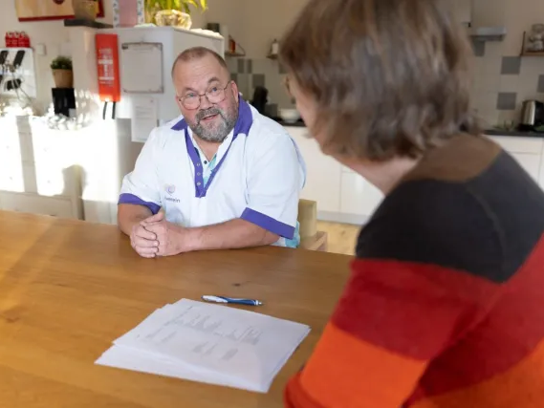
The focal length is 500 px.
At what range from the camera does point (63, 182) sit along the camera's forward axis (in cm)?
364

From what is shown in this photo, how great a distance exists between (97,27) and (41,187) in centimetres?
128

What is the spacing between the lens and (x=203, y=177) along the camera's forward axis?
61.7 inches

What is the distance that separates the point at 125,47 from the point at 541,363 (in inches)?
118

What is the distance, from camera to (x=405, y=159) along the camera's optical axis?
537 millimetres

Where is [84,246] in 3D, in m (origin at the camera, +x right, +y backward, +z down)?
(-0.48, -1.29, 0.11)

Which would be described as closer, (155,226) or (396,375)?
(396,375)

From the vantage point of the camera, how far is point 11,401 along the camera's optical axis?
2.26 ft

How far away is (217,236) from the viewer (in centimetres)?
128

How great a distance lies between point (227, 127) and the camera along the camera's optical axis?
5.19 feet

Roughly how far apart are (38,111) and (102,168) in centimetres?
103

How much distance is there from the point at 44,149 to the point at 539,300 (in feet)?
12.2

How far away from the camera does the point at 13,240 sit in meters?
1.34

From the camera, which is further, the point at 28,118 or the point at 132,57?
the point at 28,118

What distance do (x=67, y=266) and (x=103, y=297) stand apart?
22cm

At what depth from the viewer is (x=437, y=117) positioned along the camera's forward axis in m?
0.52

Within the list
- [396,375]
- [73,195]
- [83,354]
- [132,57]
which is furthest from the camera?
[73,195]

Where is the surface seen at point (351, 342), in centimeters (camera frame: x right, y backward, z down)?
(7, -46, 13)

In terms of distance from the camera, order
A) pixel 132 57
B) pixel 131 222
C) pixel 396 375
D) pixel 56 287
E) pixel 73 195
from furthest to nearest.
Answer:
pixel 73 195
pixel 132 57
pixel 131 222
pixel 56 287
pixel 396 375

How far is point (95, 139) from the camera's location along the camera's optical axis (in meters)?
3.45

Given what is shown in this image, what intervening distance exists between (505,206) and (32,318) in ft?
2.72

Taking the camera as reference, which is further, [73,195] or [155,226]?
[73,195]

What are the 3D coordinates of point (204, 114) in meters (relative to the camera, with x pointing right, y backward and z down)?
(-0.21, -1.56, -0.28)
